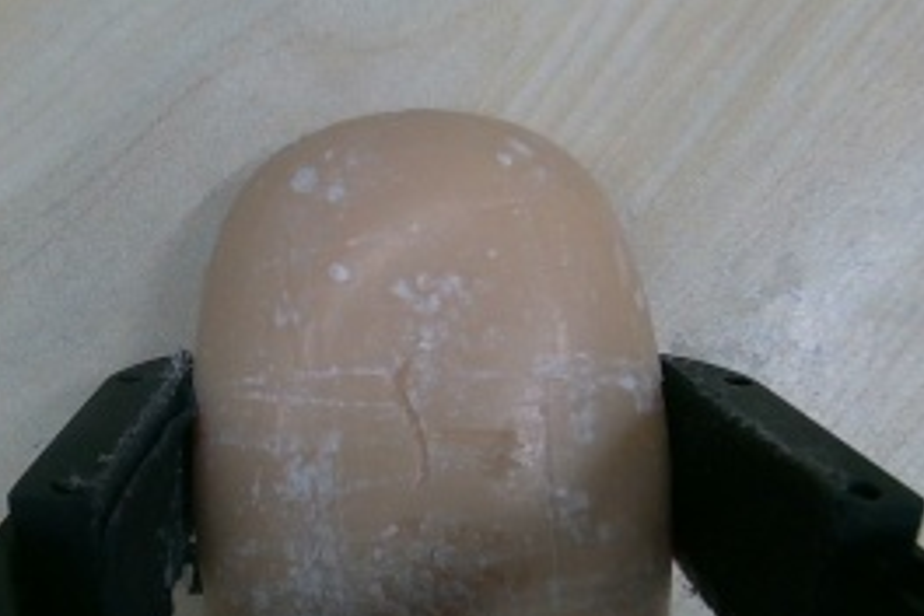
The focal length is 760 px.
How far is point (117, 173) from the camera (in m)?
0.110
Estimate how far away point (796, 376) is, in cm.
11.3
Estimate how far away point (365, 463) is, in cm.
7.8
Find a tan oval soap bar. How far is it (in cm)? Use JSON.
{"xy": [432, 435], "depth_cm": 7.8}
